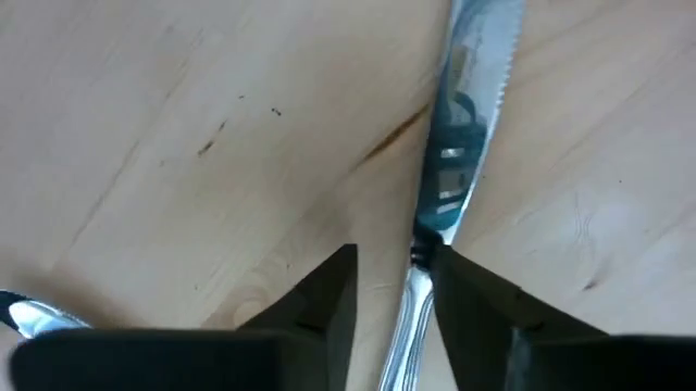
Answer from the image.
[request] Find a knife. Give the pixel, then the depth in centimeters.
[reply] (462, 129), 9.9 cm
